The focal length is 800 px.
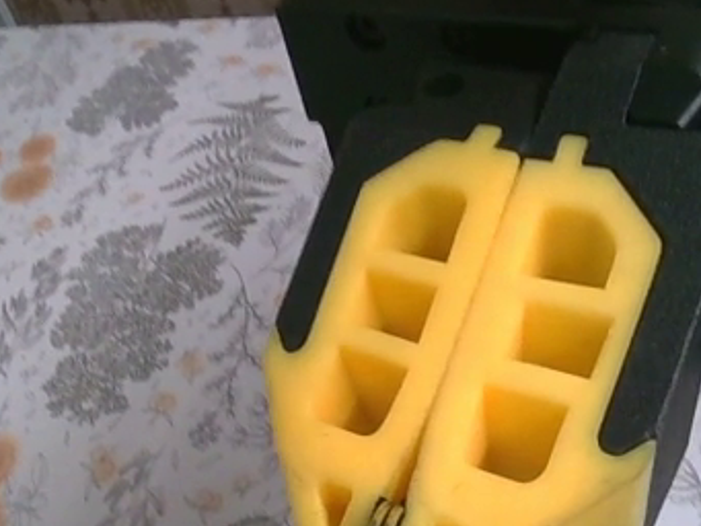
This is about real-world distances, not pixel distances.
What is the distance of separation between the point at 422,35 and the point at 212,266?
15.06 inches

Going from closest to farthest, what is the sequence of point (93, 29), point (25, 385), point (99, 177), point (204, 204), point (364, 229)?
1. point (364, 229)
2. point (25, 385)
3. point (204, 204)
4. point (99, 177)
5. point (93, 29)

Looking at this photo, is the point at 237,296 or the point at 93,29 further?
the point at 93,29

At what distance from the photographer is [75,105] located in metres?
0.651

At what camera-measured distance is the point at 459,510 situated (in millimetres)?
90

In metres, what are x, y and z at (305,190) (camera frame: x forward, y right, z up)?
(0.533, -0.030, 0.046)

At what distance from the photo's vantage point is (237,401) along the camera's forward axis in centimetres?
42.0

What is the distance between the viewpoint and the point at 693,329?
91 millimetres

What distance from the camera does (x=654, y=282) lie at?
9.4cm

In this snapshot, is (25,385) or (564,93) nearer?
(564,93)

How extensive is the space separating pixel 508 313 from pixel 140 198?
0.487 m

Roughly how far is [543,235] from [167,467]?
1.094ft

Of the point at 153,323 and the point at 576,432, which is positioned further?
the point at 153,323

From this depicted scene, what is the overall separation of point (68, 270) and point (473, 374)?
462 millimetres

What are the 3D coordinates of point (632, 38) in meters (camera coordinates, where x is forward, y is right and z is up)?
(0.110, 0.037, 0.029)

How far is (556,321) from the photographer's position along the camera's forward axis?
3.85 inches

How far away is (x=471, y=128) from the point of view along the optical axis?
0.372 feet

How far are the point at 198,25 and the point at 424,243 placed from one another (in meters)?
0.639

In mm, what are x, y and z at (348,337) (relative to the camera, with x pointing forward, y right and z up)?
(105, 0, -10)

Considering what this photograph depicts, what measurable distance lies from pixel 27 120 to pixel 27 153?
46 millimetres

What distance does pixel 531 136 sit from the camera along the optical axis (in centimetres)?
11.0

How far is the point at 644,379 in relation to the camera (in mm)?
90

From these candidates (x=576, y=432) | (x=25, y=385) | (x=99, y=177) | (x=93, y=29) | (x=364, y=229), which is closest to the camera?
(x=576, y=432)
